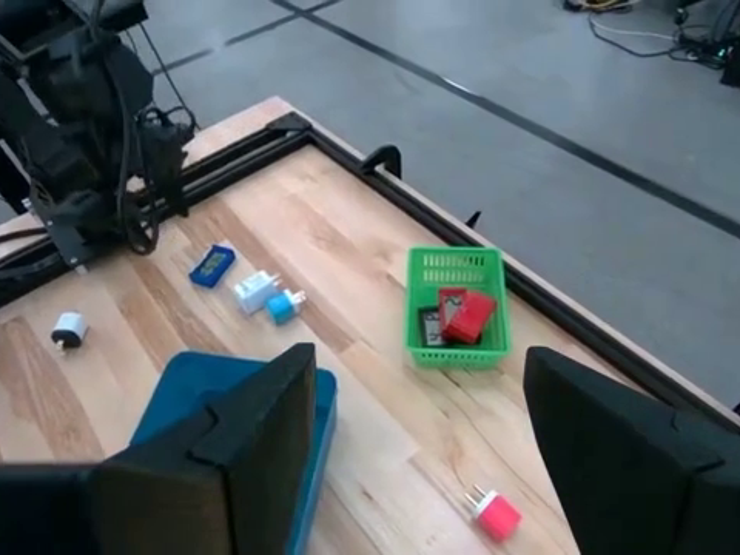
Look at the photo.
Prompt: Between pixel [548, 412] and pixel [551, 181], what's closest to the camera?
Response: pixel [548, 412]

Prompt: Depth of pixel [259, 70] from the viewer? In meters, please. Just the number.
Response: 2.91

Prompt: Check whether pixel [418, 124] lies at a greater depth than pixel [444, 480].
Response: Yes

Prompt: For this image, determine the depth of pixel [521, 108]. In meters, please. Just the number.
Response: 2.49

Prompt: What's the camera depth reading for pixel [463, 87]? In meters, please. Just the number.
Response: 2.65

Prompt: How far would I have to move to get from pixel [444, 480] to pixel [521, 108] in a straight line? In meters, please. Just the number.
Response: 2.35

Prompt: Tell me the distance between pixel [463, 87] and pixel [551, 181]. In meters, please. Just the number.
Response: 0.84

